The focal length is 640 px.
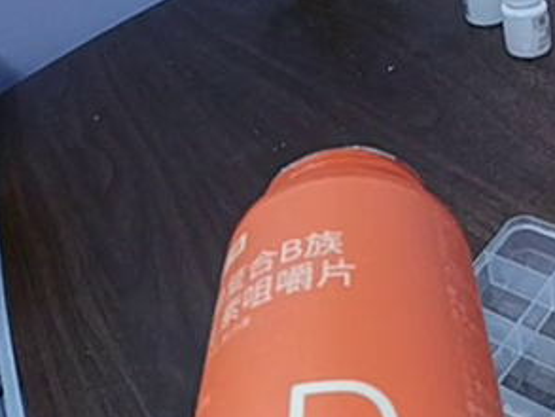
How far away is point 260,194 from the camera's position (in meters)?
0.36

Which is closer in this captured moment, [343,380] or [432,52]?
[343,380]

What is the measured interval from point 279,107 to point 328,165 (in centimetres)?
30.8

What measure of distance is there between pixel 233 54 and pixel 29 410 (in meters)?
0.33

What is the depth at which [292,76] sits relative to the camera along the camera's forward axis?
452 mm

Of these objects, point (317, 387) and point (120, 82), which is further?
point (120, 82)

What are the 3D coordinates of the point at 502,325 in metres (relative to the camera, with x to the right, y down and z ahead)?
(0.083, 0.043, 0.226)

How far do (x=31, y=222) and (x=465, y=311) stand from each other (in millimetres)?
386

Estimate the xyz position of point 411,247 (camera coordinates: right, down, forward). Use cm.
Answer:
(2.2, 0.6, 10.5)

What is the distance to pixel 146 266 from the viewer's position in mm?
349

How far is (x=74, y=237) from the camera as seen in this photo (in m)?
0.40

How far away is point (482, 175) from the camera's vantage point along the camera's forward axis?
12.32 inches

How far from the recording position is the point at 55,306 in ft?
1.15

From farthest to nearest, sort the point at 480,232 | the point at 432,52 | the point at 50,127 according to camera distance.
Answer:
the point at 50,127 > the point at 432,52 > the point at 480,232

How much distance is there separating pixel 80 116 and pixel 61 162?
0.07 metres

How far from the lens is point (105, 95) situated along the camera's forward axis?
1.788 ft

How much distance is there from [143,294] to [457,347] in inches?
10.30

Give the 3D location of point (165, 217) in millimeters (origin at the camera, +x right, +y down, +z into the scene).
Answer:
(-66, 5, 377)

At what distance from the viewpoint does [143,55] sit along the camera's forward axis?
1.915ft

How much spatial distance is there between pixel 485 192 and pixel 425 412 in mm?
240

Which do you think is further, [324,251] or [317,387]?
[324,251]

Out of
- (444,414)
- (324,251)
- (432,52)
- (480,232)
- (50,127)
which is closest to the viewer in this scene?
(444,414)

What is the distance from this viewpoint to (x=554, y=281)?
23.1 centimetres
